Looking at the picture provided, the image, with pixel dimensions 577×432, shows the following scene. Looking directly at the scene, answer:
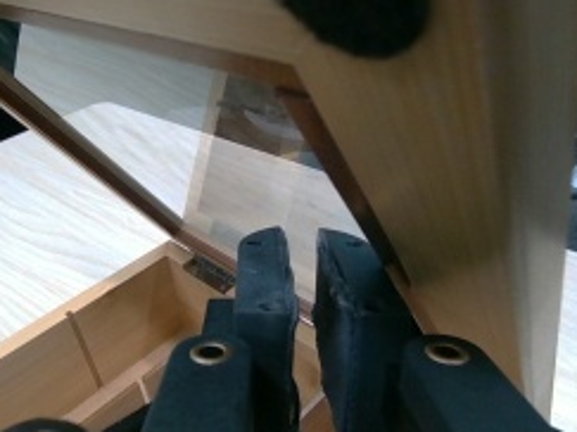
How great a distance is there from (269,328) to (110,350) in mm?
257

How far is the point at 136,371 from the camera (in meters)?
0.324

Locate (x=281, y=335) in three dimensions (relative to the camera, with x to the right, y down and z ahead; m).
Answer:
(-0.001, 0.019, 0.081)

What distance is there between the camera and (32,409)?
27.7 centimetres

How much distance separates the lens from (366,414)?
0.084 m

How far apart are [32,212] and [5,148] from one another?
18.7cm

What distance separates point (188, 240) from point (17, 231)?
268mm

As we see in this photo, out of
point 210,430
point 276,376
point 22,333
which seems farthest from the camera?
point 22,333

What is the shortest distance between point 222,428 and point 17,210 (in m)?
0.531

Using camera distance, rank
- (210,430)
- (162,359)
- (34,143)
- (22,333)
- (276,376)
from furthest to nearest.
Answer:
(34,143)
(162,359)
(22,333)
(276,376)
(210,430)

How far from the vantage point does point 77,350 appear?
0.287 metres

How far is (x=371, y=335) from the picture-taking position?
81 millimetres

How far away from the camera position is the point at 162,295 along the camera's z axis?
322 millimetres

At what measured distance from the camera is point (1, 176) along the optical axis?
578mm

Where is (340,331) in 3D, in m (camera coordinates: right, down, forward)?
(0.009, 0.019, 0.086)

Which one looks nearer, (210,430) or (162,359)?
(210,430)

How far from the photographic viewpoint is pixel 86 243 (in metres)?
0.460

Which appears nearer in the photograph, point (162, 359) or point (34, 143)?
point (162, 359)

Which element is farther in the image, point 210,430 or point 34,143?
point 34,143

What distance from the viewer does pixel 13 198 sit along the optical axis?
1.755 feet

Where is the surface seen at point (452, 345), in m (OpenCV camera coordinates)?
(0.023, 0.019, 0.074)

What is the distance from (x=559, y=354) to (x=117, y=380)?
0.918ft

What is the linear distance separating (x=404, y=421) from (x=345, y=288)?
0.91 inches
